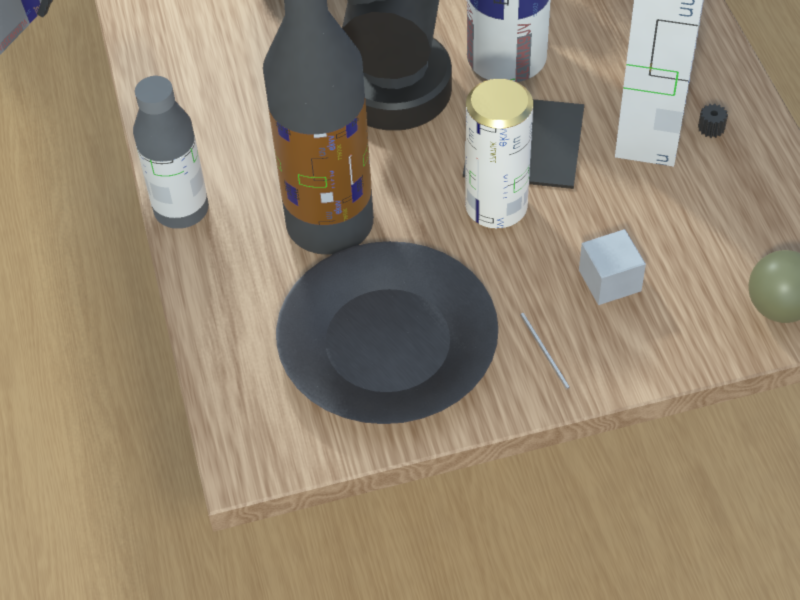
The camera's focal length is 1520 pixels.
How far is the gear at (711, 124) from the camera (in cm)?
128.2
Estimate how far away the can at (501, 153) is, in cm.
123.5
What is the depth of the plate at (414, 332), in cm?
121.0
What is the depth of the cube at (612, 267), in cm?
125.5
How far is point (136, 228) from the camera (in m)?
2.284
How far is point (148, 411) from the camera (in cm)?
209.2
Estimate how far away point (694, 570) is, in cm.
192.6
